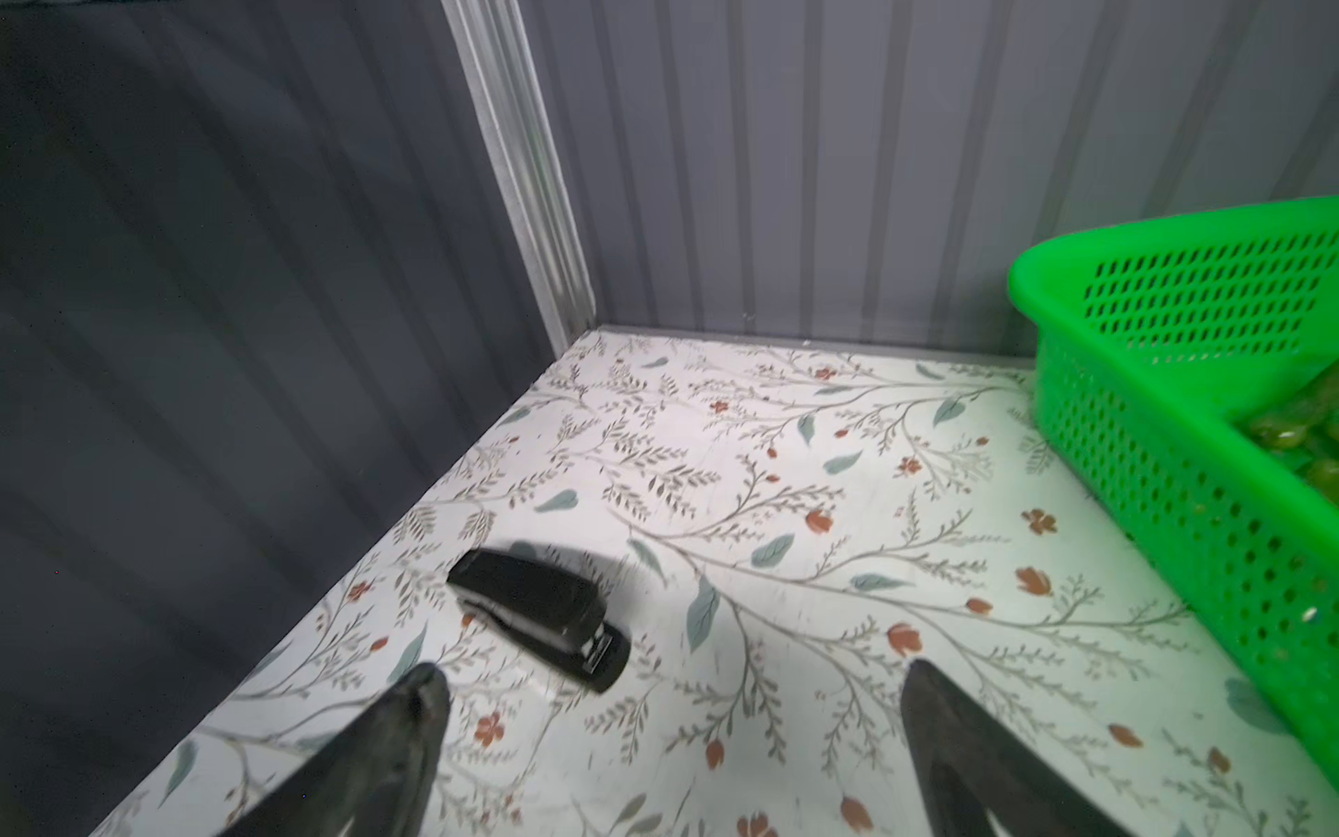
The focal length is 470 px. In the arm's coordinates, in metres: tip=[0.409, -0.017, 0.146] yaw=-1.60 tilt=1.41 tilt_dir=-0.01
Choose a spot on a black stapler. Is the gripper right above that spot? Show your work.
Black stapler: pixel (540, 627)
Where the gripper would land: below the picture
Offset right in the picture ≈ -0.069 m
Offset up in the picture ≈ 0.070 m
Picture right, in the arm's axes = (cos(yaw), sin(yaw)) = (cos(-1.60), sin(-1.60)) = (-0.029, -1.000)
Picture up, in the arm's axes = (-sin(yaw), cos(yaw)) = (1.000, -0.029)
Move = offset right × picture right + offset up × picture up = -0.069 × (-0.029, -1.000) + 0.070 × (1.000, -0.029) = (0.072, 0.067) m
New position = tip + move = (0.409, -0.017) + (0.072, 0.067) = (0.481, 0.050) m
Length of the move = √(0.072² + 0.067²) = 0.098 m
Lined up (within 0.02 m)? 0.098 ≥ 0.02, so no
